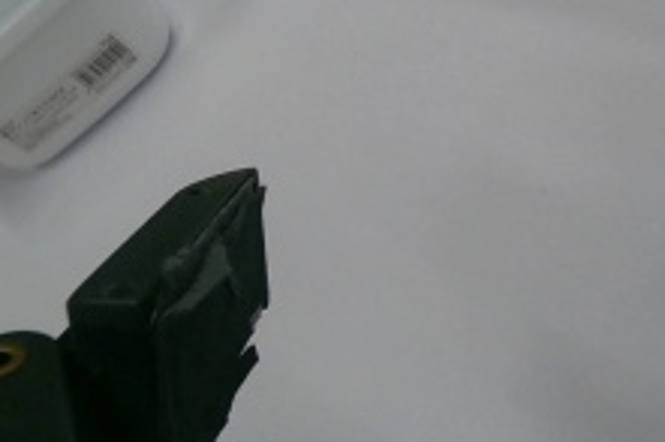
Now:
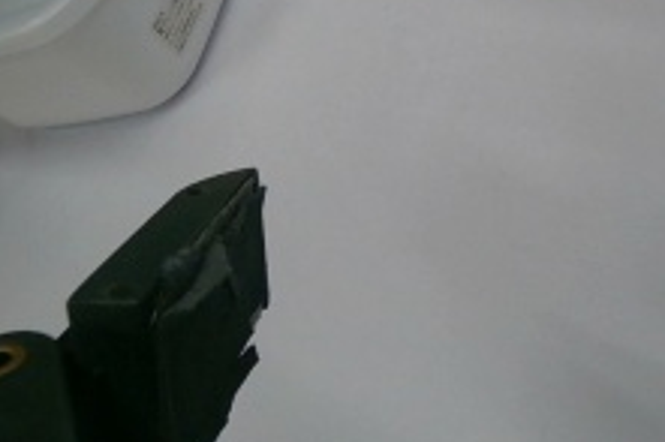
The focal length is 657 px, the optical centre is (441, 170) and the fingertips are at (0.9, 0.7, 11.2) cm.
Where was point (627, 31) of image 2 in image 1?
[646, 45]
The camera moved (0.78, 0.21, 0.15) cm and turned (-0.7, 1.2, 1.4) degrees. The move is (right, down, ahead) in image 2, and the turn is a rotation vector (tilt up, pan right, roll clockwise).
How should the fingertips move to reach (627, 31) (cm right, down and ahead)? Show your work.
Match in image 1: (646, 45)
Lens distortion: small
With the camera's turn undone = (646, 45) rotated by (0.7, -1.2, -1.4) degrees = (628, 33)
Disparity in y = 33 - 31 = 2 px, too small to triangulate
Estimated depth: about 20.7 cm
Right of the camera = (x - centre x) * depth / focal length = (627 - 441) * 20.7 / 657 = 5.9 cm
Down from the camera = (y - centre y) * depth / focal length = (31 - 170) * 20.7 / 657 = -4.4 cm
Offset = (right, down, depth) - fingertips = (5.9, -4.4, 20.7) - (0.9, 0.7, 11.2) = (5.0, -5.1, 9.5) cm
Would closing now pinch that exact spot? no
